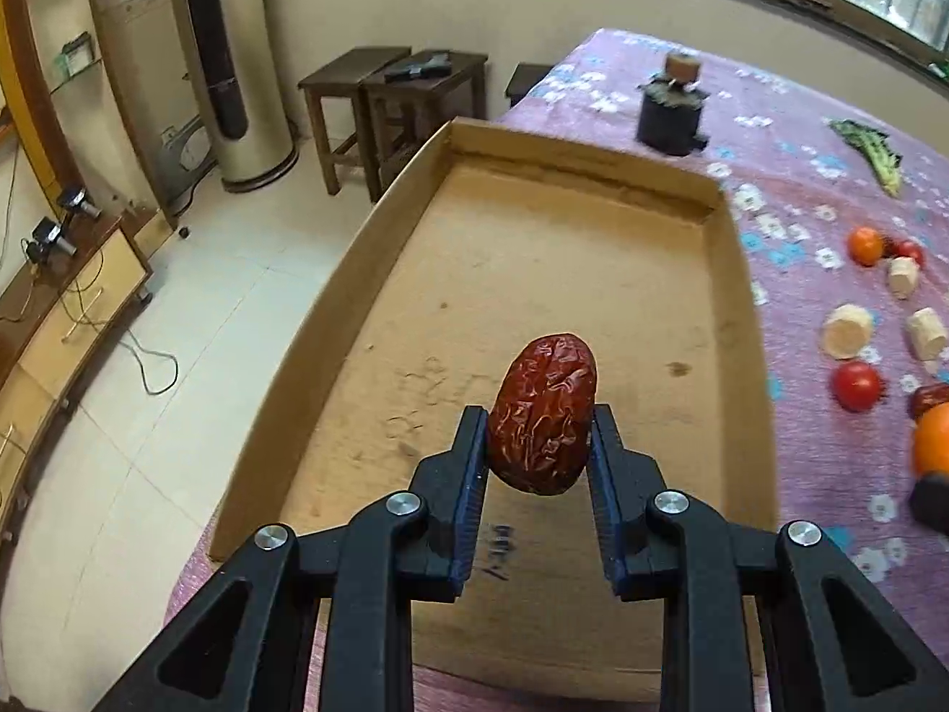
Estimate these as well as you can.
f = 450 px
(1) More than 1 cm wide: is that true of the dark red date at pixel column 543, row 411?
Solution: Yes.
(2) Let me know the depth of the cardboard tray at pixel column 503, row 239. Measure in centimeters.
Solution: 27.1 cm.
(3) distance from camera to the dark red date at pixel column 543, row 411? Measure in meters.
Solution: 0.106 m.
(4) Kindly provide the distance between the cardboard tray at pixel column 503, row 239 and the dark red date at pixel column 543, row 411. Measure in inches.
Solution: 7.0 in.
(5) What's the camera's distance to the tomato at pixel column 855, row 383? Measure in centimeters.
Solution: 20.3 cm.
